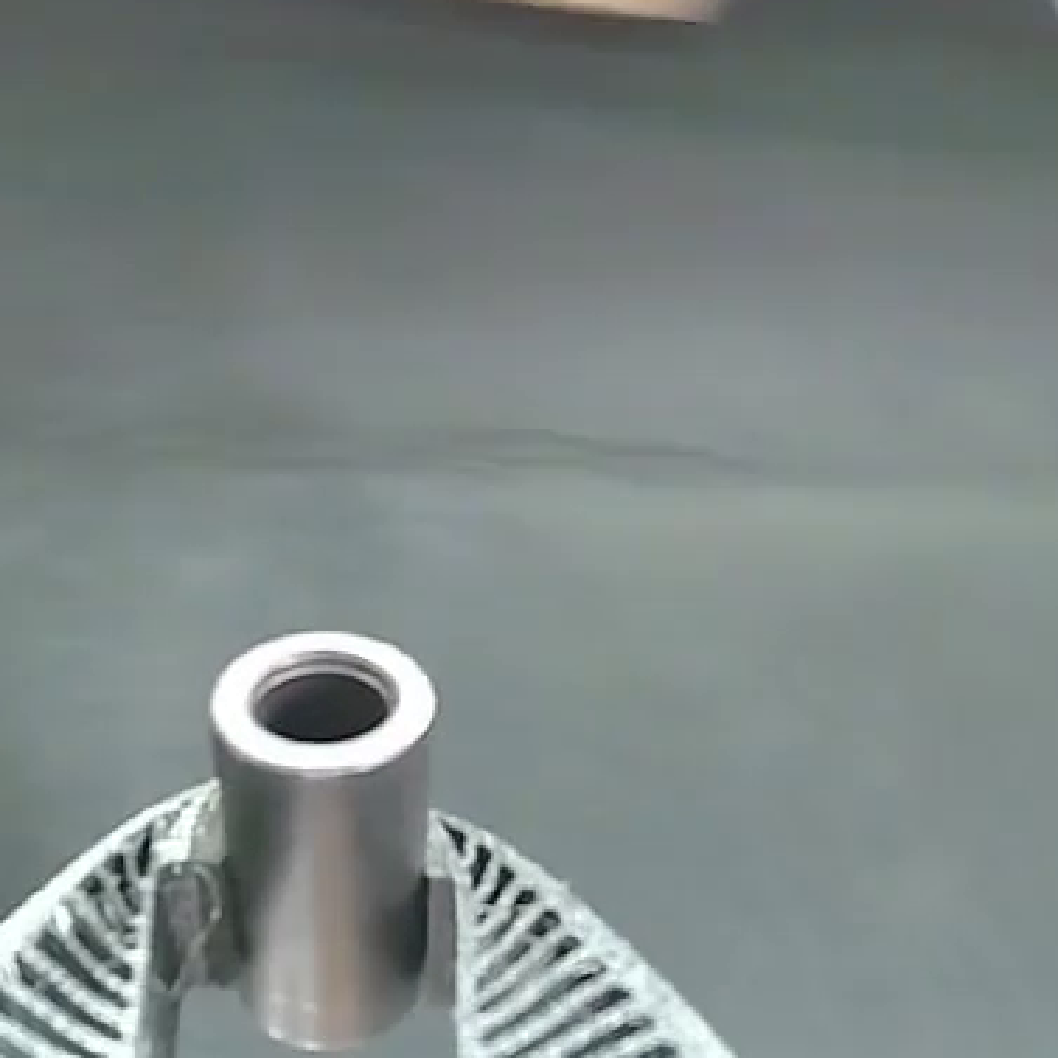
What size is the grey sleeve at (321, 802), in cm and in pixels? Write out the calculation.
Physical size ~ 4.1 cm
Edges: (317, 1048), (325, 633)
Apparent size = sqrt((325 - 317)**2 + (1048 - 633)**2) = 415 px
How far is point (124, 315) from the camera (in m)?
0.36
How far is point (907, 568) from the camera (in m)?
0.41
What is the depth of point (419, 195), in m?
0.41
